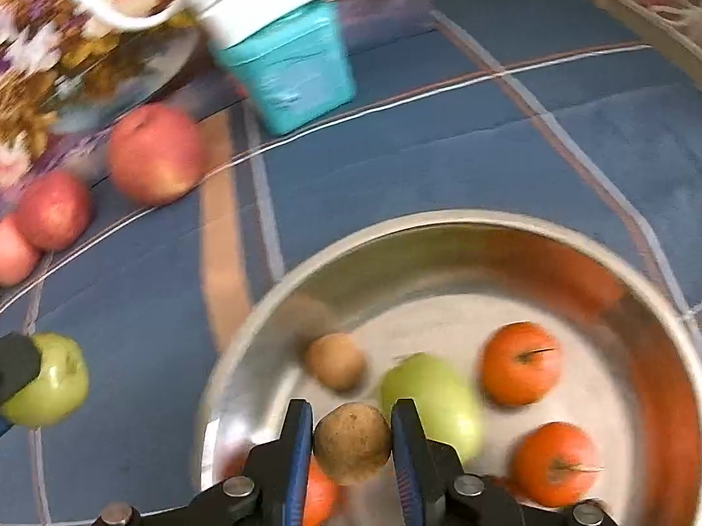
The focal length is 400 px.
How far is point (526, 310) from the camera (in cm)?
18.0
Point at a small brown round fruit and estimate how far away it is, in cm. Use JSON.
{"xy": [352, 444], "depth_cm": 10.8}
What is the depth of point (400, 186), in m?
0.224
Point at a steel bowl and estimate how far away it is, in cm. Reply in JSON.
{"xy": [667, 330], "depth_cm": 13.1}
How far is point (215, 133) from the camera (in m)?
0.301
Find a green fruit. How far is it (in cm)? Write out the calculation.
Location: (434, 388)
Opposite edges: (389, 369), (482, 429)
Apparent span = sqrt((482 - 389)^2 + (429 - 369)^2) = 111 px
Physical span: about 4.4 cm
Distance from the camera = focal length * physical span / apparent span = 400 * 4.4 / 111 = 15.9 cm
